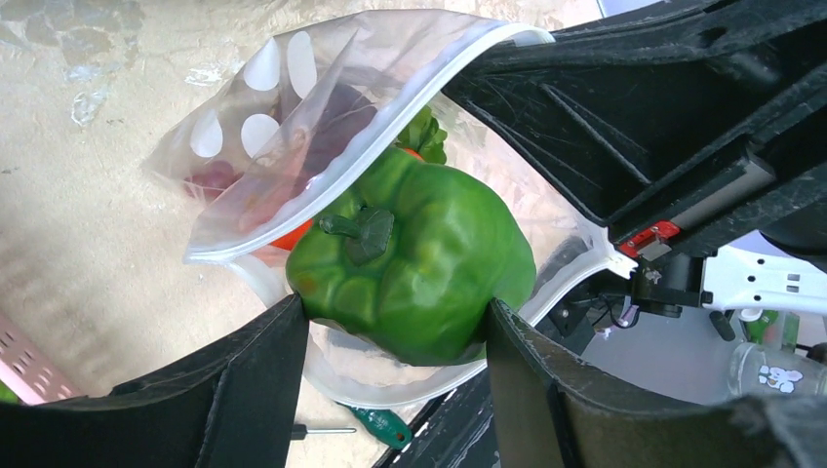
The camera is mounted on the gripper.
claw tip to the green pepper at pixel [412, 251] distance (metres):
0.03
